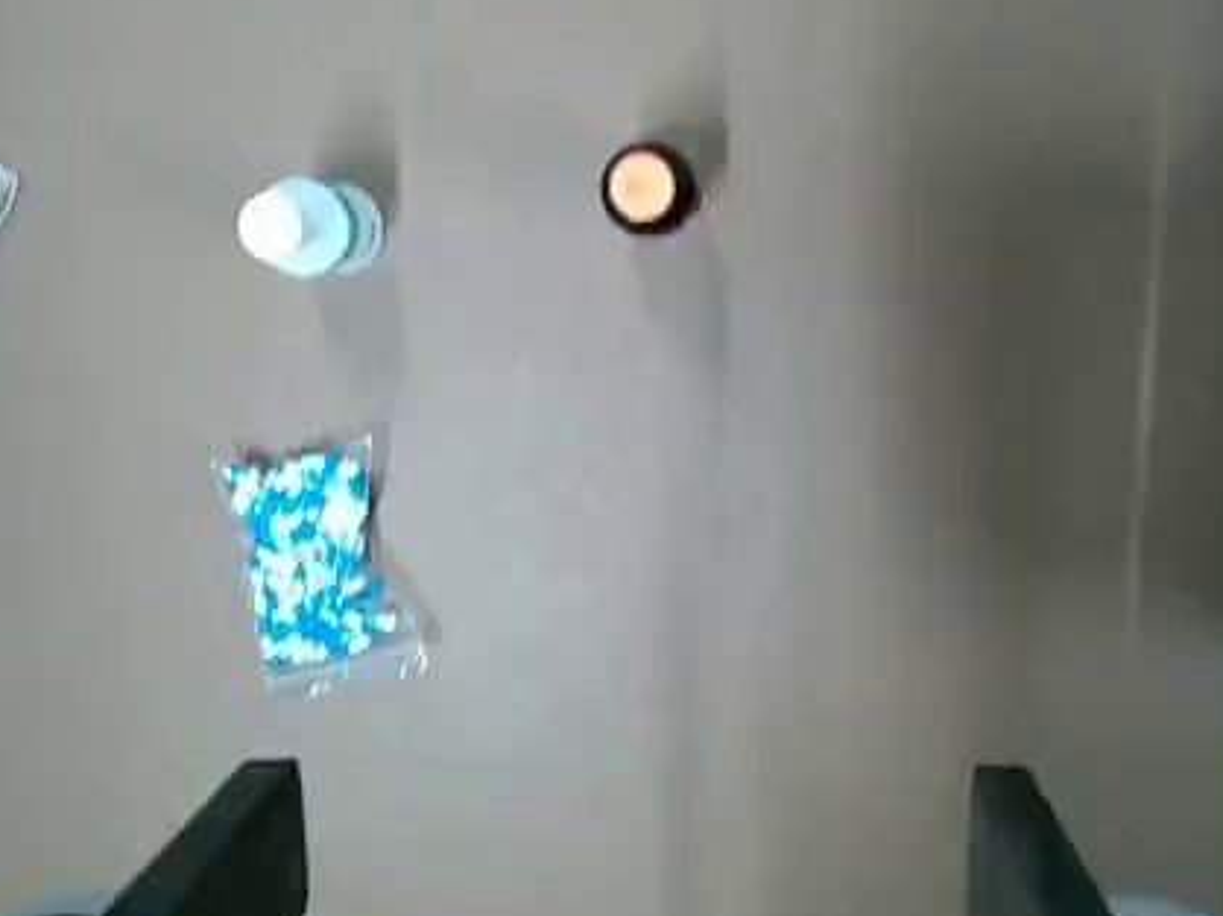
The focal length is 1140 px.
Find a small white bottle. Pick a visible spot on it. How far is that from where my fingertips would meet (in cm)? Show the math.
Where the fingertips would meet: at (644, 782), depth ≈ 15.6 cm
Small white bottle: at (311, 229), depth ≈ 52.7 cm
Forward = object depth − fingertip depth = 52.7 − 15.6 = 37.1 cm
Right of the fingertips ≈ -17.4 cm
Down from the fingertips ≈ -13.7 cm
Total distance = √(forward² + right² + down²) = √(37.1² + (-17.4)² + (-13.7)²) = 43.2 cm
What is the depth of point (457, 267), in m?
0.61
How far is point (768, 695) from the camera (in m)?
0.64
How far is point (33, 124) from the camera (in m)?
0.60
